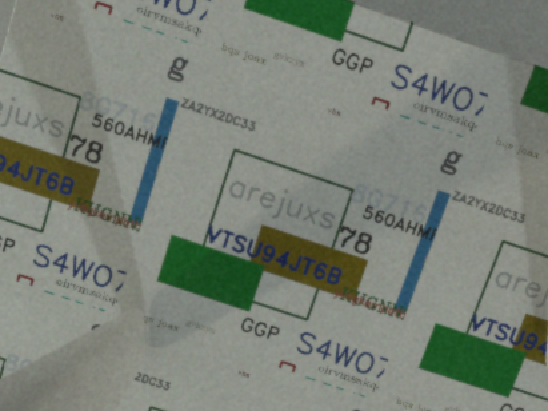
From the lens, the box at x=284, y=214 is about 13.1 centimeters away.
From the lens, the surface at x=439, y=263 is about 13.2 centimeters away.
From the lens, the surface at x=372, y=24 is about 12.5 centimeters away.
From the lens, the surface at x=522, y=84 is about 12.5 centimeters away.
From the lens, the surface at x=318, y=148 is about 12.9 centimeters away.
